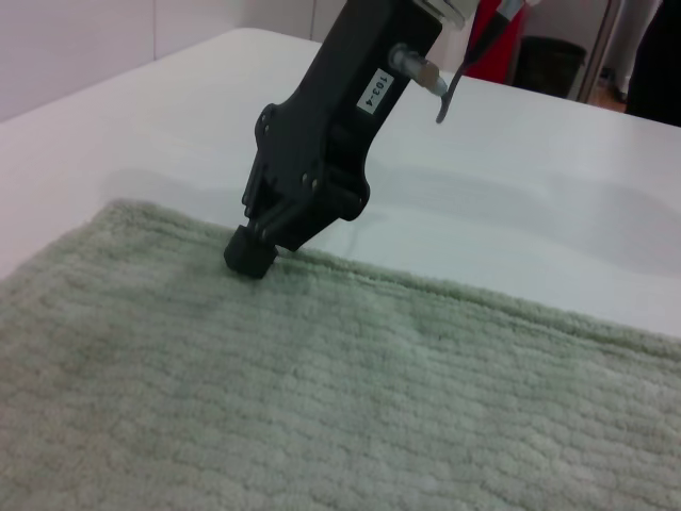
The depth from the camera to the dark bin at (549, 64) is 100 inches.
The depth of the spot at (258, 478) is 9 inches.
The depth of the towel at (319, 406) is 10 inches.
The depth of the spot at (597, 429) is 10 inches.
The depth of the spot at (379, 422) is 10 inches.
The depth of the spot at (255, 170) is 12 inches.
